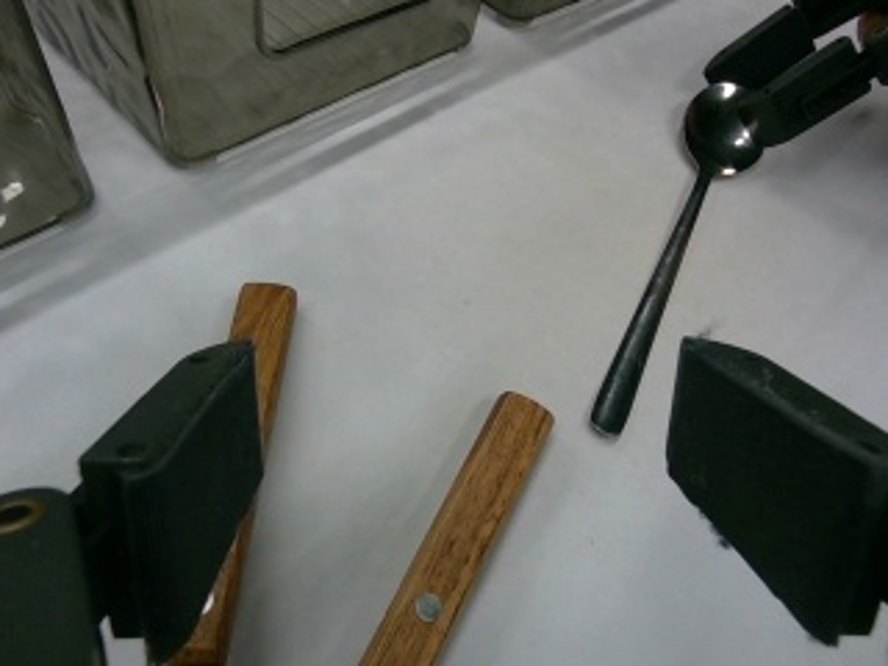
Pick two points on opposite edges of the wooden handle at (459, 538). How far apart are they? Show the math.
Real span ≈ 1.3 cm
Edges: (433, 525), (485, 551)
Apparent span = √((485 − 433)² + (551 − 525)²) = 58 px
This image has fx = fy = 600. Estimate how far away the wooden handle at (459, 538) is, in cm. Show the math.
Depth = focal length × real span / apparent span = 600 × 1.3 / 58 = 13.4 cm
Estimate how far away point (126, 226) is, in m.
0.188
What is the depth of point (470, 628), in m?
0.139
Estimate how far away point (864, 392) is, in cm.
19.5
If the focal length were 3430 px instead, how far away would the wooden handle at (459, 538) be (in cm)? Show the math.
Depth = focal length × real span / apparent span = 3430 × 1.3 / 58 = 76.9 cm
